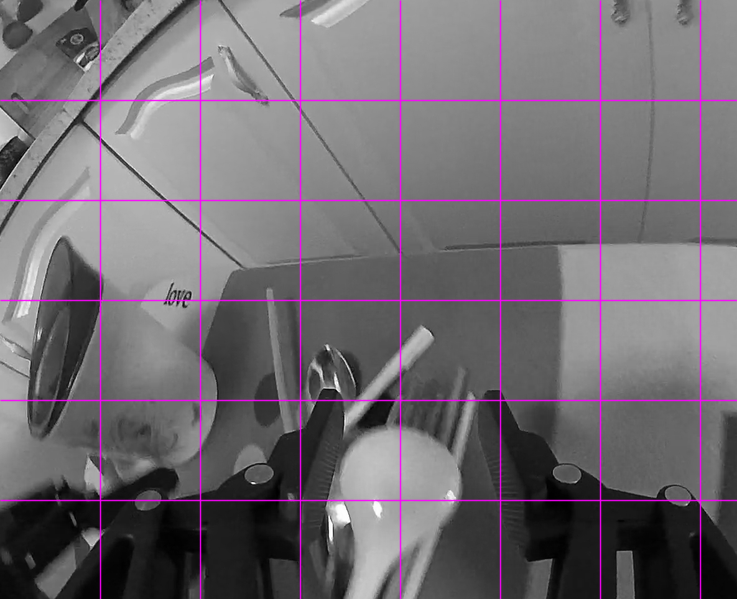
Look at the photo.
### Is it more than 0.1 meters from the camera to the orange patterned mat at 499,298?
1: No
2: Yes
2

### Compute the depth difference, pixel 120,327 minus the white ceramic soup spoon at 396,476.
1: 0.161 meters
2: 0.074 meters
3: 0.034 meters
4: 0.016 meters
3

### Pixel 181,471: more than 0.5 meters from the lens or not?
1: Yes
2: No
2

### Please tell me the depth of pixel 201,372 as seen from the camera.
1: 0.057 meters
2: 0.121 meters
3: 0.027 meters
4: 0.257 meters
4

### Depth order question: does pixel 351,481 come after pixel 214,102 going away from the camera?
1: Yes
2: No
2

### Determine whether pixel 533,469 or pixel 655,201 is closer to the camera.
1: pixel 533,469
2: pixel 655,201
1

